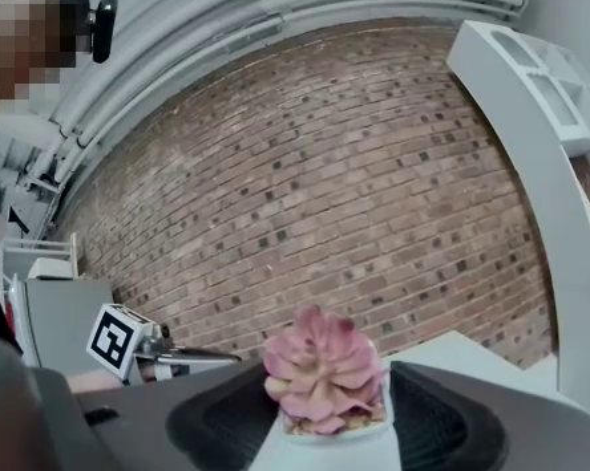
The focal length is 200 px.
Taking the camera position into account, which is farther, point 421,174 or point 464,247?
point 421,174

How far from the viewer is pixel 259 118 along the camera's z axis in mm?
929

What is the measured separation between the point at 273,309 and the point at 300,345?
28.68 inches

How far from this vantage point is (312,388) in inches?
2.72

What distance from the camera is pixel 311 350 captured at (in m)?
0.08

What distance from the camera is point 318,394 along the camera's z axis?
0.07 m

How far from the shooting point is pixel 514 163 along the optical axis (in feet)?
1.68

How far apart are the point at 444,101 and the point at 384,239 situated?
2.499 feet

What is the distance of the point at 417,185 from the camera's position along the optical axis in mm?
685

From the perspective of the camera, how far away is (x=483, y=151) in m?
0.62

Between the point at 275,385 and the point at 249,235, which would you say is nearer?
the point at 275,385

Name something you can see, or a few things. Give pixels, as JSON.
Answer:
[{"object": "little white pot", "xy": [339, 437]}]

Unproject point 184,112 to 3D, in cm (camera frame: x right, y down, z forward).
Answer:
(-68.9, -74.8, 110.6)

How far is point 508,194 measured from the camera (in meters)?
0.57

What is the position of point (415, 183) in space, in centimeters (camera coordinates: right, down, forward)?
(45.9, -21.7, 68.8)

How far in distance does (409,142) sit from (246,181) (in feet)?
2.33

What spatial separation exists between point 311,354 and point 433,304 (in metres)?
0.75

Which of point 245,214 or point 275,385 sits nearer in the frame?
point 275,385
